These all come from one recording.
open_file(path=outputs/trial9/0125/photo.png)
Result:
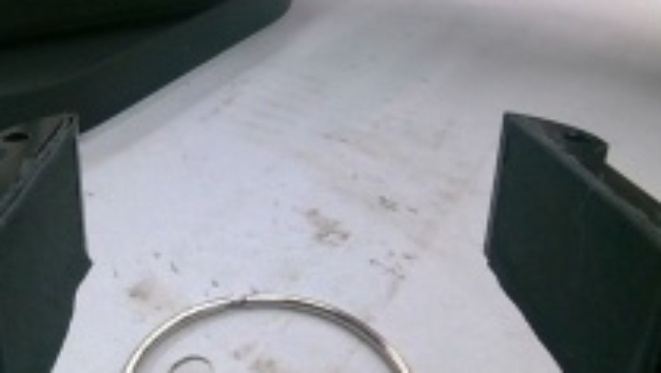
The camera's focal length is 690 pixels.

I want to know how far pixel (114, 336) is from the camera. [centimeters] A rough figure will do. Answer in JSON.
{"value_cm": 21}

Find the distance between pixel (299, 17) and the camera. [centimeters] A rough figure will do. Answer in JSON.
{"value_cm": 42}

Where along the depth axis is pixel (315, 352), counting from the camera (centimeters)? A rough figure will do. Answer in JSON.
{"value_cm": 22}

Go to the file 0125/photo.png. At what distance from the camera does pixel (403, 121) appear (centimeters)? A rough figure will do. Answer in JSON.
{"value_cm": 34}

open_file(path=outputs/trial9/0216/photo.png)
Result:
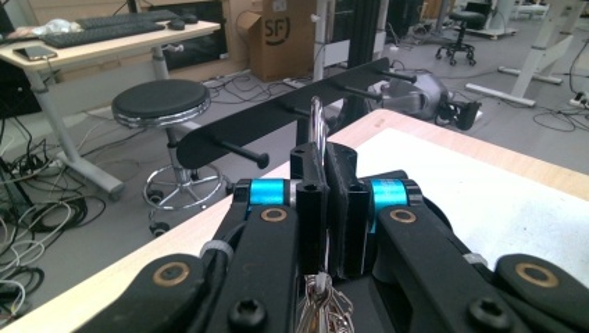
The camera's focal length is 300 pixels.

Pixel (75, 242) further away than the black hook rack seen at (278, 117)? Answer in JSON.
{"value": true}

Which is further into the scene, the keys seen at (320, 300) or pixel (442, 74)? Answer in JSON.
{"value": "pixel (442, 74)"}

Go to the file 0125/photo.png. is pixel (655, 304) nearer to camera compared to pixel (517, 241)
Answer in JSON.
{"value": true}

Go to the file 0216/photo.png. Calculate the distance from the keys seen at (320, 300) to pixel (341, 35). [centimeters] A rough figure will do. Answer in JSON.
{"value_cm": 246}

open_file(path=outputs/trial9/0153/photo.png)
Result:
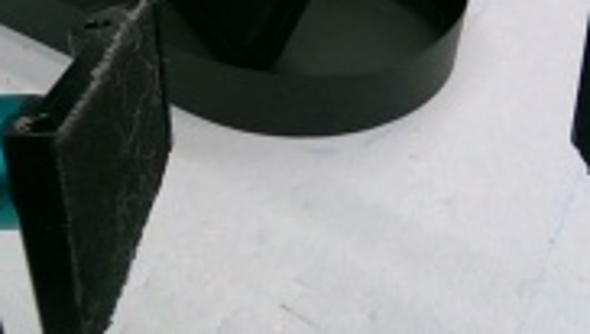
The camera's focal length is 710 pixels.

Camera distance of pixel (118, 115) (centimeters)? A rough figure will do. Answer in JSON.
{"value_cm": 9}

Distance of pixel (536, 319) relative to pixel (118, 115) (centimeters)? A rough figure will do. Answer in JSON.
{"value_cm": 17}

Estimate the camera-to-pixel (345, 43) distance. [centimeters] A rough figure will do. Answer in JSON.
{"value_cm": 32}

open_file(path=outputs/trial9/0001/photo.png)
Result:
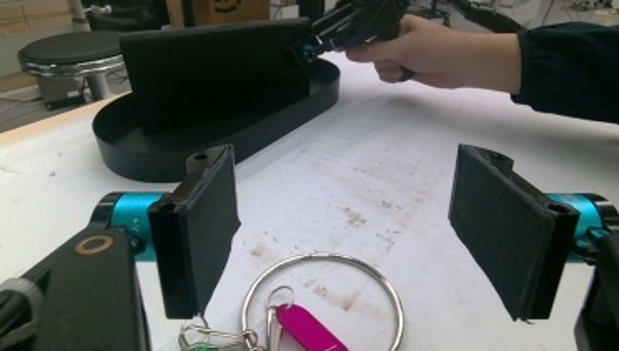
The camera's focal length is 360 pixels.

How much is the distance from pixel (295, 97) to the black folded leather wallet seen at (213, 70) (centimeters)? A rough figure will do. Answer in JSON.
{"value_cm": 10}

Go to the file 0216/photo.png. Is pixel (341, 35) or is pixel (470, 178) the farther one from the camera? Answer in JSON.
{"value": "pixel (341, 35)"}

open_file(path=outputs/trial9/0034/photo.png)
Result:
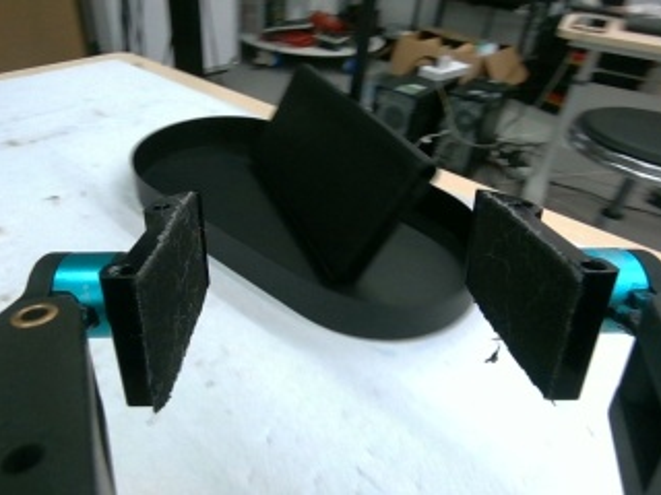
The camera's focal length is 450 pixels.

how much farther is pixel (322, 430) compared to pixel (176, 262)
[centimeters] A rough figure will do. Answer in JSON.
{"value_cm": 12}

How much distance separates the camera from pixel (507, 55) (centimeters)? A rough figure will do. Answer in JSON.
{"value_cm": 240}

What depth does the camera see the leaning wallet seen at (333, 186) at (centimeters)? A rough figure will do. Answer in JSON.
{"value_cm": 31}

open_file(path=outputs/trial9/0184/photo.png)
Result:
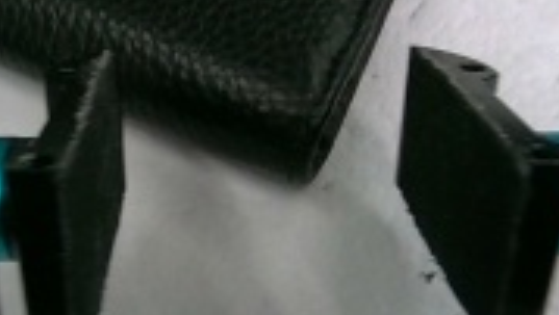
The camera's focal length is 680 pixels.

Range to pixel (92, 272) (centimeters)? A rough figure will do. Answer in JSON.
{"value_cm": 8}

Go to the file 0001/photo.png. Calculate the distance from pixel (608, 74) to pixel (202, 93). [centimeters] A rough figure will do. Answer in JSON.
{"value_cm": 40}

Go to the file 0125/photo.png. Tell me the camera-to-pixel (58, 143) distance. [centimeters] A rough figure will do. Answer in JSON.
{"value_cm": 9}

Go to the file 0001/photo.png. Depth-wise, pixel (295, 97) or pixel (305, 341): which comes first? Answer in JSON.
{"value": "pixel (305, 341)"}

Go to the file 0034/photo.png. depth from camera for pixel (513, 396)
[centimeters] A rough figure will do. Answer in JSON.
{"value_cm": 24}

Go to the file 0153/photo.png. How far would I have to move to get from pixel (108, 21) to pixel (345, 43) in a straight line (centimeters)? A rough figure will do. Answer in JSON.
{"value_cm": 23}

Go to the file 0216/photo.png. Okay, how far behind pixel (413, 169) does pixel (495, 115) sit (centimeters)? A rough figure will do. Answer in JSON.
{"value_cm": 165}

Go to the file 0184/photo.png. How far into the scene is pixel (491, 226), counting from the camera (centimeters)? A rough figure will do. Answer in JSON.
{"value_cm": 8}

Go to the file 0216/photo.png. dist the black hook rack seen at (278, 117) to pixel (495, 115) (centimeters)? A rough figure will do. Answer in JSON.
{"value_cm": 242}

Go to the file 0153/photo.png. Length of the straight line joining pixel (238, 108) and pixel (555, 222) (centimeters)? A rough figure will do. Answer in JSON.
{"value_cm": 12}

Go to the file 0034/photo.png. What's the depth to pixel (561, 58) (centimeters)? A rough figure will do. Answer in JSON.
{"value_cm": 241}

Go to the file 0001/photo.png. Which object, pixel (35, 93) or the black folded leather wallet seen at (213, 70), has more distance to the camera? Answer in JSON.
{"value": "pixel (35, 93)"}

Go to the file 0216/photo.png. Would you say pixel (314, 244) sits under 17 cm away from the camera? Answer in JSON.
{"value": true}

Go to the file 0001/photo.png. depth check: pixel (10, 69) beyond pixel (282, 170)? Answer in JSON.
{"value": true}

